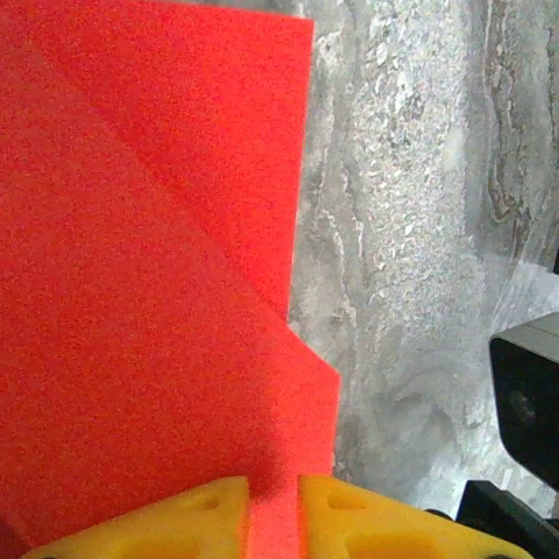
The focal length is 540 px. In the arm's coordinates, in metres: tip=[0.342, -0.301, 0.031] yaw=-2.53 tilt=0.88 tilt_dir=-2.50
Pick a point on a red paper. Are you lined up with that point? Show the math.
Red paper: at (67, 276)
Where the gripper would land if lowered straight down: (256, 495)
Error right in the image ~ -0.025 m
Error up in the image ~ 0.048 m
Image right, in the arm's axes = (cos(yaw), sin(yaw)) = (cos(-2.53), sin(-2.53)) = (-0.819, -0.574)
Image up, in the arm's axes = (-sin(yaw), cos(yaw)) = (0.574, -0.819)
Move = error right * image right + error up * image up = -0.025 * (-0.819, -0.574) + 0.048 * (0.574, -0.819) = (0.048, -0.025) m
Goal = tip + move = (0.342, -0.301) + (0.048, -0.025) = (0.390, -0.326) m
Distance to move = sqrt(0.048**2 + (-0.025)**2) = 0.054 m
Lined up (within 0.02 m)? 0.054 >= 0.02, so no
